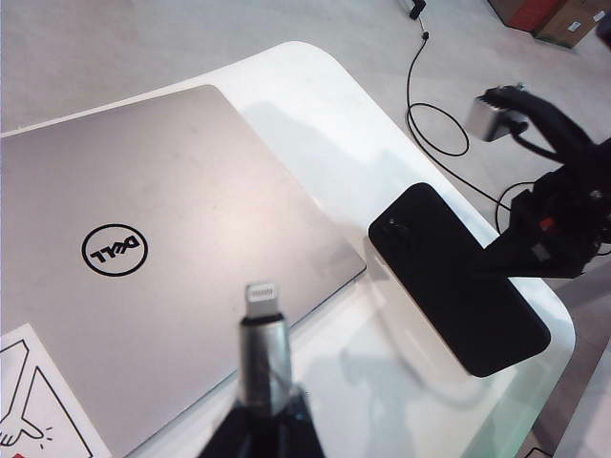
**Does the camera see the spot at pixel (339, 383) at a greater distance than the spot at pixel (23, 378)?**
yes

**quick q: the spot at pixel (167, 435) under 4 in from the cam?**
no

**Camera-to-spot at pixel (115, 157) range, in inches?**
13.0

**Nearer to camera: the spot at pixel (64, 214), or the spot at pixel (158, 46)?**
spot at pixel (64, 214)

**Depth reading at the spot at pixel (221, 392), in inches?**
11.4

